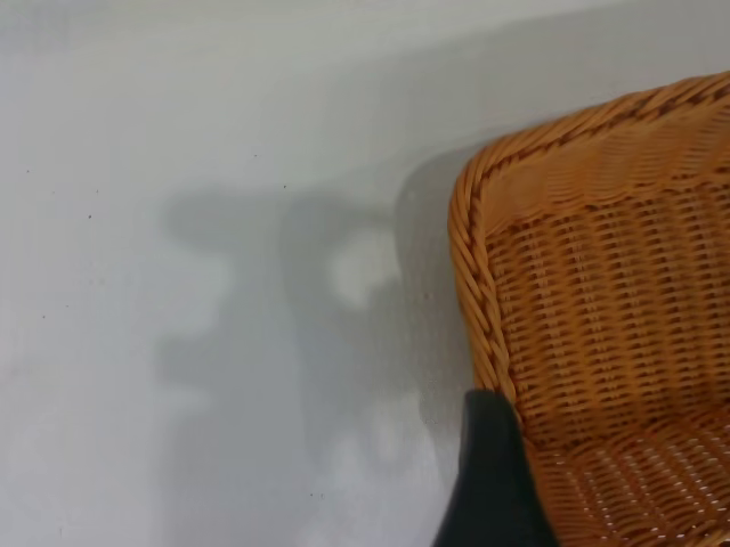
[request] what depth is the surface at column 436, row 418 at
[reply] ~0.380 m
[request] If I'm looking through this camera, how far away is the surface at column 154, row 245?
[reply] ~0.360 m
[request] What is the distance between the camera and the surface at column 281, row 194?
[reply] ~0.368 m
